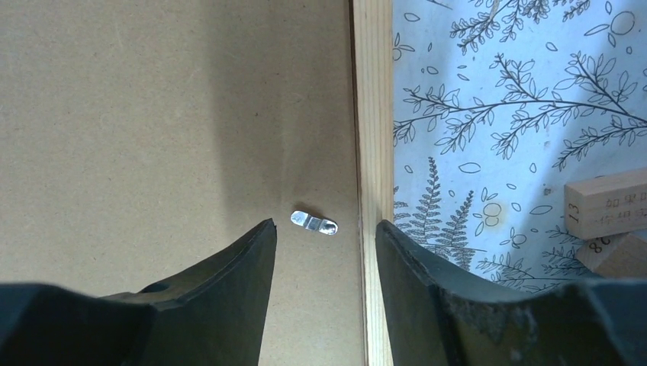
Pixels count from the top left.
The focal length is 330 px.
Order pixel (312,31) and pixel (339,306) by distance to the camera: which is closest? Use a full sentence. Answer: For pixel (312,31) versus pixel (339,306), closer to the camera is pixel (312,31).
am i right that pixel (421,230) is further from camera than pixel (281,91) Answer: Yes
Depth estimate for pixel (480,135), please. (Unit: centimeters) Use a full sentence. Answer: Pixel (480,135) lies at roughly 15.4cm from the camera.
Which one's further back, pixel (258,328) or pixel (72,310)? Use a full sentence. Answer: Ranking pixel (258,328) and pixel (72,310) by depth, the farther comes out as pixel (258,328).
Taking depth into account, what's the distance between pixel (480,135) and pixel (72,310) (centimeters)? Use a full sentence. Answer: In the real scene, pixel (480,135) and pixel (72,310) are separated by 15.9cm, point to point.
